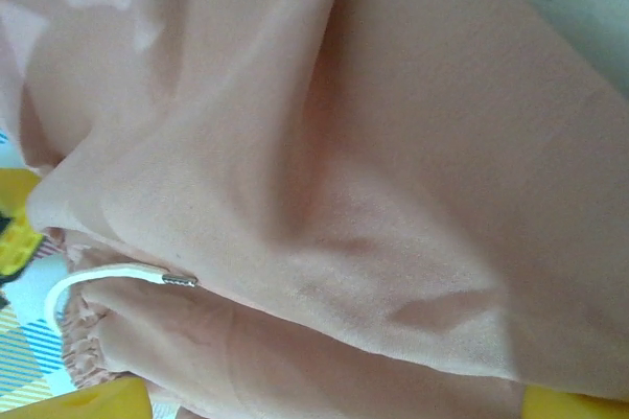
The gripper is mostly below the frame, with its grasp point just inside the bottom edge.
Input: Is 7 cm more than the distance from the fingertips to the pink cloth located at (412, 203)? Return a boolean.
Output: True
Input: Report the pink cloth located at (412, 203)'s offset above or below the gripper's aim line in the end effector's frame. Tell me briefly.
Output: The gripper should go 4.3 cm up.
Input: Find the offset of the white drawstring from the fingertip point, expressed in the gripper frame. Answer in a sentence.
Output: The three-part move needed to put the fingertips on the white drawstring is 6.7 cm to the left, 0.3 cm up and 5.1 cm forward.
